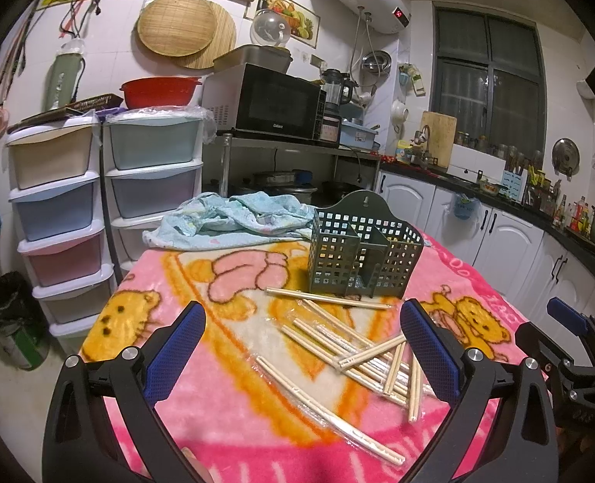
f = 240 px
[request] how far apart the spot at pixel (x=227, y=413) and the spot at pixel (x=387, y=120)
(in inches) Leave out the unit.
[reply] 80.1
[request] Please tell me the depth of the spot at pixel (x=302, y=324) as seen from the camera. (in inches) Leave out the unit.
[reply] 11.9
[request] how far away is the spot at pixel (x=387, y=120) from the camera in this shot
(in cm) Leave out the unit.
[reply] 165.2
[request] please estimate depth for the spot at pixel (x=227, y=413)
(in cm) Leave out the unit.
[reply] 17.4
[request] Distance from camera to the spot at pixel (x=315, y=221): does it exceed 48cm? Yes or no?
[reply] no
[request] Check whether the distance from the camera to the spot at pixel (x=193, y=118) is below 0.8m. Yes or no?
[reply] yes
